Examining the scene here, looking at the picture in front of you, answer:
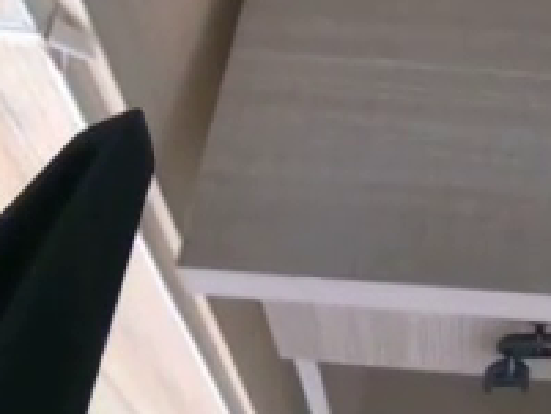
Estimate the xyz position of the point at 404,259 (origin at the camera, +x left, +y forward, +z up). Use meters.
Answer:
(-0.057, 0.406, -0.023)

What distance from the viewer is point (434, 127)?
17.39 inches

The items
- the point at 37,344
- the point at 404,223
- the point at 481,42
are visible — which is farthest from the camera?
the point at 481,42

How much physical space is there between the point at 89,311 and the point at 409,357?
1.341ft

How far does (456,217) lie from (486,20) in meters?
0.13

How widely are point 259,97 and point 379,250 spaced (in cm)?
10.8

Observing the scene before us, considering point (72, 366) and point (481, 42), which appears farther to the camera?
point (481, 42)

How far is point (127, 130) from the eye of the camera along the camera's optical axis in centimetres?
12.5

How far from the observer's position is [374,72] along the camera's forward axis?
463mm

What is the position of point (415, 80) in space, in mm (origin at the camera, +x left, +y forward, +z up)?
(-70, 459, 64)

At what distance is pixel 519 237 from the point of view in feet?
1.33

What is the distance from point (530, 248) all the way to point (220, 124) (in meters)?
0.16

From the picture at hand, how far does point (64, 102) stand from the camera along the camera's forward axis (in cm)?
39.1

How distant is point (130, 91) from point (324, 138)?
94mm

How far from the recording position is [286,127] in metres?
0.45

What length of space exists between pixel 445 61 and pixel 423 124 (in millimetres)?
43

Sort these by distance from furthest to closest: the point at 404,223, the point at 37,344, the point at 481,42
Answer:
the point at 481,42
the point at 404,223
the point at 37,344

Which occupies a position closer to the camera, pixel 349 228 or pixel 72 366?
pixel 72 366

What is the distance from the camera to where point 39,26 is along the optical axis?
354 millimetres

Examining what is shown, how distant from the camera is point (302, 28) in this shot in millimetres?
484

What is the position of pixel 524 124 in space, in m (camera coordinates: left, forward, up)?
(-0.121, 0.437, 0.040)

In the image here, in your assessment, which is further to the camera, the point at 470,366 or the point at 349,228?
the point at 470,366

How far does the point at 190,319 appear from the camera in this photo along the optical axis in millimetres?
575
